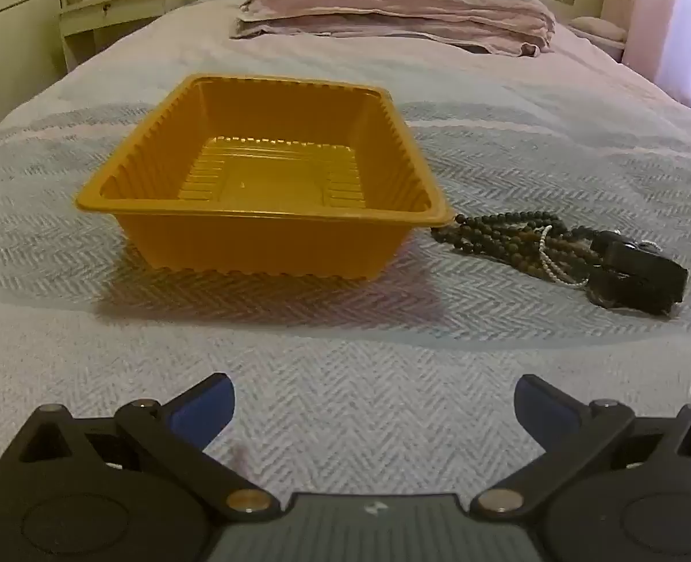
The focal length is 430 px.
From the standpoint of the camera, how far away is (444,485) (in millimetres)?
162

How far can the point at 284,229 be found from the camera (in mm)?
227

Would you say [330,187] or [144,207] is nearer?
[144,207]

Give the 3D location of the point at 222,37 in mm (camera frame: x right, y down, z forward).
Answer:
(-278, -528, 800)

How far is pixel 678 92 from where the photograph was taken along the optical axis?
1269 millimetres

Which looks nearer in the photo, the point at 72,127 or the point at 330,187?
the point at 330,187

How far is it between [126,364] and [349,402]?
114 mm

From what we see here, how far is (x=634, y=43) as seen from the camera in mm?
1395

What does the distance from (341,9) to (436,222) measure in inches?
32.02

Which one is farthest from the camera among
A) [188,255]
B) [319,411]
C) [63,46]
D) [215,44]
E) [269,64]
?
[63,46]

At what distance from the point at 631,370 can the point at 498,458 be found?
0.111 meters

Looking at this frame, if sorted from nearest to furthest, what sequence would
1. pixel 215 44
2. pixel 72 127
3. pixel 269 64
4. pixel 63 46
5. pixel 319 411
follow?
pixel 319 411
pixel 72 127
pixel 269 64
pixel 215 44
pixel 63 46

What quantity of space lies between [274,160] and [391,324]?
0.216 meters

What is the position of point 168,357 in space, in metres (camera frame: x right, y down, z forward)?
(-0.091, 0.039, 0.203)

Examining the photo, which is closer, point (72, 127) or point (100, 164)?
point (100, 164)

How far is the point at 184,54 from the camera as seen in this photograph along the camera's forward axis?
2.264ft

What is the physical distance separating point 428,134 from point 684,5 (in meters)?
1.750

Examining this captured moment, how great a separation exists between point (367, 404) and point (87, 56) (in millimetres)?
2211

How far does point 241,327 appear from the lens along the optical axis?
0.748ft

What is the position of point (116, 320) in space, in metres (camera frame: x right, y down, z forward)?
(-0.133, 0.023, 0.221)

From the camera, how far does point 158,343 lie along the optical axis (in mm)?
210

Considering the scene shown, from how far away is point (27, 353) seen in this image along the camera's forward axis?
0.618 ft

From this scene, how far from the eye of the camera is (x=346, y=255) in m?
0.250
